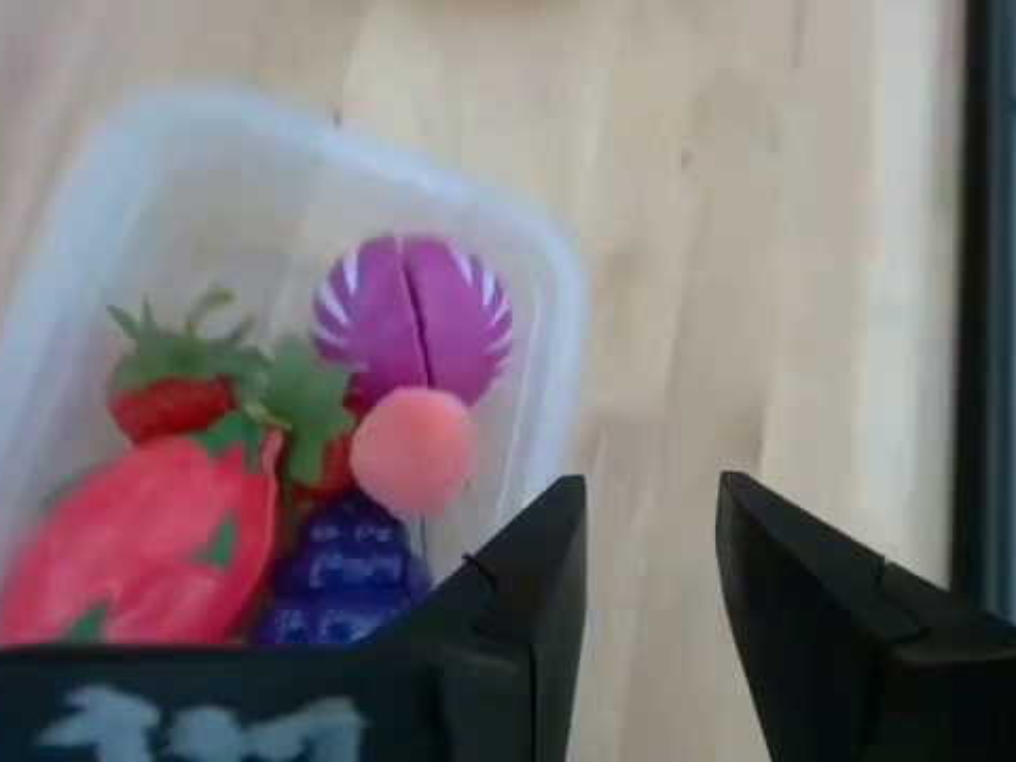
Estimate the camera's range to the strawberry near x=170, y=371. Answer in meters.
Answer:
Depth: 0.159 m.
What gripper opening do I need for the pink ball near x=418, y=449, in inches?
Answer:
My estimate is 1.2 in.
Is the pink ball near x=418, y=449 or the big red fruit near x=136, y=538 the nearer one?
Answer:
It looks like the big red fruit is nearer.
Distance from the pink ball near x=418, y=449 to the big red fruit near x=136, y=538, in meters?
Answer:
My estimate is 0.062 m.
